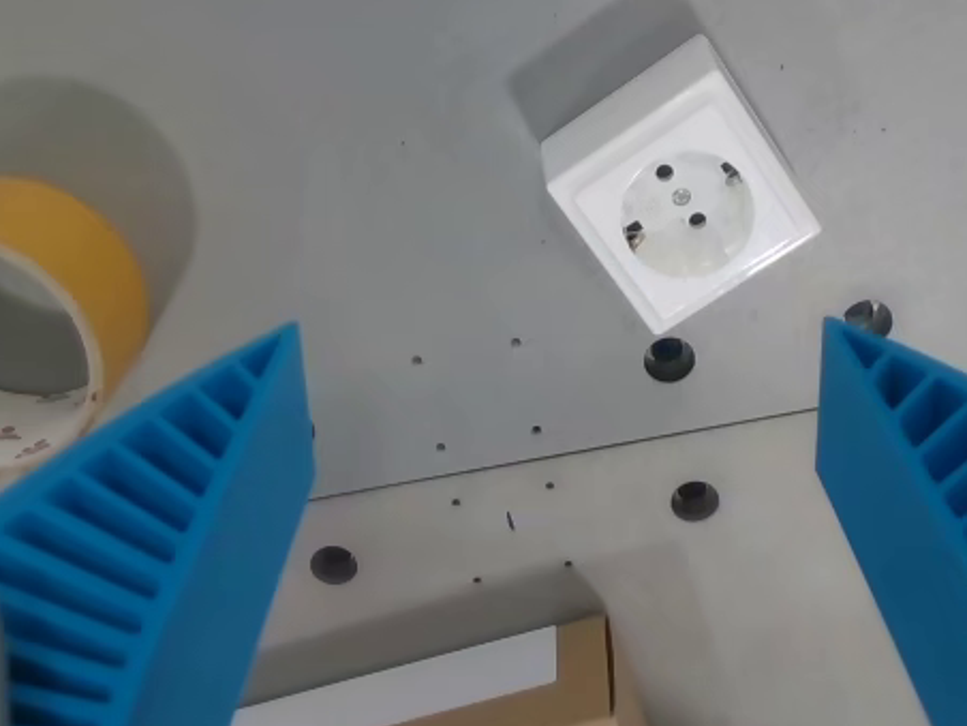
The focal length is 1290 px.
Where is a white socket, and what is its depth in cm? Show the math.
Pixel: (668, 174)
Edge pixels: (614, 94), (736, 283)
Span in the image = sqrt((736 - 614)^2 + (283 - 94)^2) = 225 px
Real span: about 7.1 cm
Distance = focal length * real span / span in the image = 1290 * 7.1 / 225 = 40.7 cm
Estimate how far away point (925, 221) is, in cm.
44.4
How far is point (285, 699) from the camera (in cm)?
51.9
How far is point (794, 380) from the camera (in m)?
0.470
